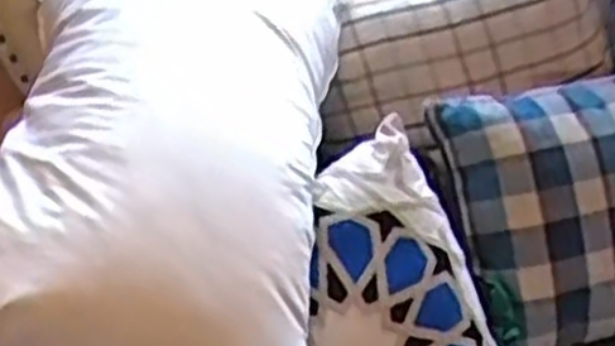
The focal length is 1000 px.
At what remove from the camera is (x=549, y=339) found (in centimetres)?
124.2

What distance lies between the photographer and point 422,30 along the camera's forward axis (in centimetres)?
137.4

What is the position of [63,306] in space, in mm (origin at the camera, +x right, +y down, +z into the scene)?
(-209, 114, 845)

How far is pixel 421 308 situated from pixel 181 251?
303mm

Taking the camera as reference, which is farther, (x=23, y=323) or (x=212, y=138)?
(x=212, y=138)

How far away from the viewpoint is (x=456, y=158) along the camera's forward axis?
1263mm

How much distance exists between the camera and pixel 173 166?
955mm

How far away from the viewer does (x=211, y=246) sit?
36.94 inches

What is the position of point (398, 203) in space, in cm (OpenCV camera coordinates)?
(10.1, 3.5, 112.5)

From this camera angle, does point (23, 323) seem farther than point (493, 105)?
No

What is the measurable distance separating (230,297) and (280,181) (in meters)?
0.15

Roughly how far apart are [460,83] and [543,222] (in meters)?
0.25

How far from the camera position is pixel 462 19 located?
138.9cm

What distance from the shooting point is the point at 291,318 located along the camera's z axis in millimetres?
940

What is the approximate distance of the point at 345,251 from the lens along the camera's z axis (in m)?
1.08

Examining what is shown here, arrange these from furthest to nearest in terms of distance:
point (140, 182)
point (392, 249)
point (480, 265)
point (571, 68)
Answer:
1. point (571, 68)
2. point (480, 265)
3. point (392, 249)
4. point (140, 182)

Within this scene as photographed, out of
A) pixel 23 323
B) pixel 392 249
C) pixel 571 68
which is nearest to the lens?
pixel 23 323

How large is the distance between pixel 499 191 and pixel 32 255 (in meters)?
0.62

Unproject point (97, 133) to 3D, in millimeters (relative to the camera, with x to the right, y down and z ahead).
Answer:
(-208, -40, 985)

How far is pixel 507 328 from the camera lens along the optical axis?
1.21 metres

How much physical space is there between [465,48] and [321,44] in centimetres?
21.0

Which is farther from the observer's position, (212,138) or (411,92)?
(411,92)

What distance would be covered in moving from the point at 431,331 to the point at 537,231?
0.24m
